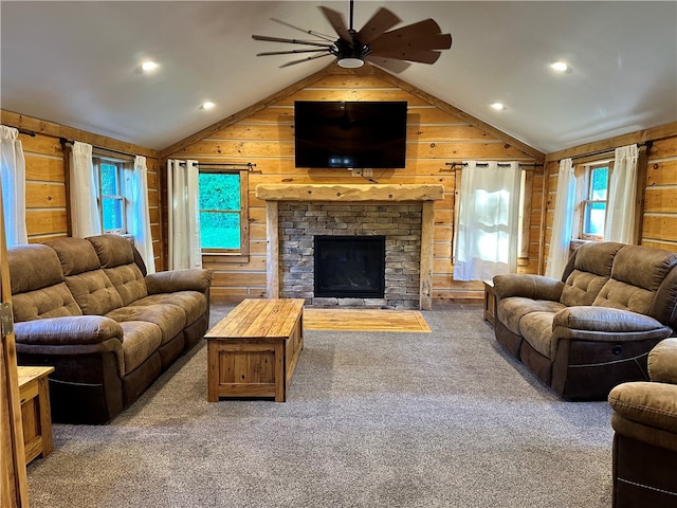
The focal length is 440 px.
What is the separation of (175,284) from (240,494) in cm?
276

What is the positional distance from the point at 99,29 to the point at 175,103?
5.77ft

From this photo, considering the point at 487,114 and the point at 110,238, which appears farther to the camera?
the point at 487,114

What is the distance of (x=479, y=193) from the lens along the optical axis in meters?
5.82

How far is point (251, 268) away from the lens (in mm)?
6145

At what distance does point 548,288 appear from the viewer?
4309 mm

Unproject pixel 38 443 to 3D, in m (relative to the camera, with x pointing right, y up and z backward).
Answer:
(-1.58, -1.00, -2.30)

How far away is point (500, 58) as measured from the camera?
391 centimetres

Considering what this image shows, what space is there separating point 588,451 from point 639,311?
128 cm

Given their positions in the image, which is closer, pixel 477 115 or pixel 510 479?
pixel 510 479

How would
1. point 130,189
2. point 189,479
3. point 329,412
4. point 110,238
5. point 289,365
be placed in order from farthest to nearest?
point 130,189 > point 110,238 > point 289,365 > point 329,412 > point 189,479

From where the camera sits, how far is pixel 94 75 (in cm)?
343

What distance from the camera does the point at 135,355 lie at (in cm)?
293

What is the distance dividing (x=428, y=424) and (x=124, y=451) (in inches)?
69.7

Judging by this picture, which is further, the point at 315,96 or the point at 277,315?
the point at 315,96

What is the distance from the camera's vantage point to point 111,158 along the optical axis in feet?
15.7

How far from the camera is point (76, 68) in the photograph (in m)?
3.23

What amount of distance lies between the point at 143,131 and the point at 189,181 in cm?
95

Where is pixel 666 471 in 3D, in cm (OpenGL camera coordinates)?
(130, -86, -172)

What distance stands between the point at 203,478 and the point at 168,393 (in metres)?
1.15

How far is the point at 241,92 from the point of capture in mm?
5195

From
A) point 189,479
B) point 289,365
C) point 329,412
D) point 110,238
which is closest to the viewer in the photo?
point 189,479

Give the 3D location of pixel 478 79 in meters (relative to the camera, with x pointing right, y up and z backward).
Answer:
(1.47, 1.83, -4.58)
